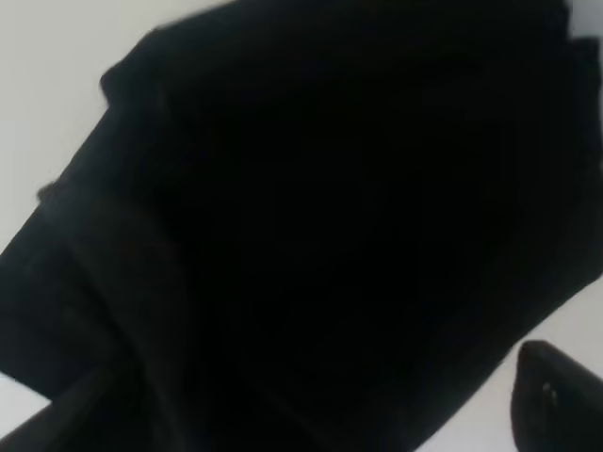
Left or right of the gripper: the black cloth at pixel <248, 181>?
left
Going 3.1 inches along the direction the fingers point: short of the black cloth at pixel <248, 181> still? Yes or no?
yes
